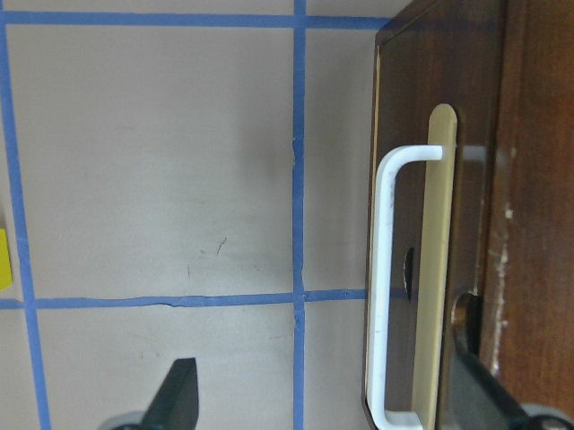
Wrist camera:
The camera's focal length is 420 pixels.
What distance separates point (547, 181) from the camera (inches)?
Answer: 6.3 inches.
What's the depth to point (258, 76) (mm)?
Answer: 351 millimetres.
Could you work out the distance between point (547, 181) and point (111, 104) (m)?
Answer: 0.321 metres.
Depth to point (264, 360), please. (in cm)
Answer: 40.0 centimetres.
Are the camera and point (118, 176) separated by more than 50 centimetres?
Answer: No.
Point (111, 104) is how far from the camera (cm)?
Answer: 34.7 centimetres.
